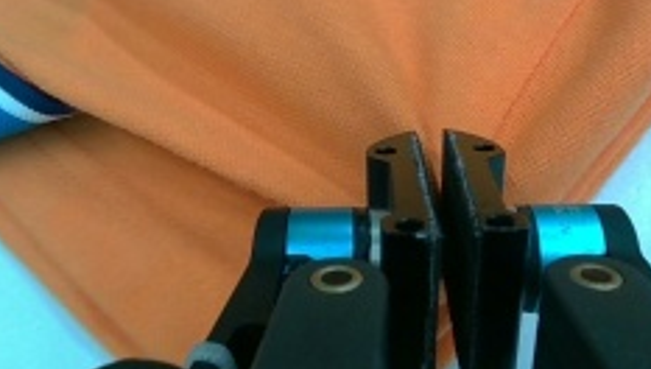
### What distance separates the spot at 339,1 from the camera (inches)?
5.9 inches, roughly.

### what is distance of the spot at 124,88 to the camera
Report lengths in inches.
6.0 inches.

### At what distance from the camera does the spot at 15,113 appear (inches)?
It's 6.0 inches away.

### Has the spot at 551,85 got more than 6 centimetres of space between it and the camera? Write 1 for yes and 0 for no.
1

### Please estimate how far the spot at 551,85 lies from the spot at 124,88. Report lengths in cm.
Somewhere around 9.9 centimetres.

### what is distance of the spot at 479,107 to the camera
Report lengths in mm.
128 millimetres or so.

